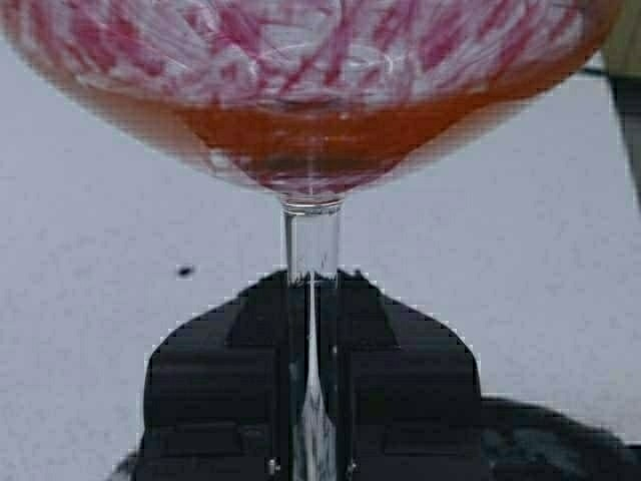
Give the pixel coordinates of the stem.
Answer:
(312, 252)

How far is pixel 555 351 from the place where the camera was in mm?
312

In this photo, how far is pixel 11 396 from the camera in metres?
0.273

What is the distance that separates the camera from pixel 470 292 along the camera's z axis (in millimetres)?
347

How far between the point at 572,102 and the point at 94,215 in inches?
16.67

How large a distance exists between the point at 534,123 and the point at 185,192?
0.976 feet

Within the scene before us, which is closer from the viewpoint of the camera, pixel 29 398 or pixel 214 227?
pixel 29 398

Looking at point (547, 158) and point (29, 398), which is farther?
point (547, 158)

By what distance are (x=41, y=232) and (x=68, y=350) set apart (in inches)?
4.15

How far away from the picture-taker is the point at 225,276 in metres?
0.349

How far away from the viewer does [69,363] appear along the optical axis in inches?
11.42

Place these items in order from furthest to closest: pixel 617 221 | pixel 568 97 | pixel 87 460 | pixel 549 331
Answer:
pixel 568 97 > pixel 617 221 > pixel 549 331 > pixel 87 460

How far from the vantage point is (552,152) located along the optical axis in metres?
0.498

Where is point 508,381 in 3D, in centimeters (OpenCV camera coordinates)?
(8.3, 5.4, 29.4)

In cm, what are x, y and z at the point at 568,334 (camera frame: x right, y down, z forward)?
(12.1, 3.6, 32.3)

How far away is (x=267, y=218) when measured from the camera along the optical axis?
1.308 ft

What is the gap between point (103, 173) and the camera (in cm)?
43.4

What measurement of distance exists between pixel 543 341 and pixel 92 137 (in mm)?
341
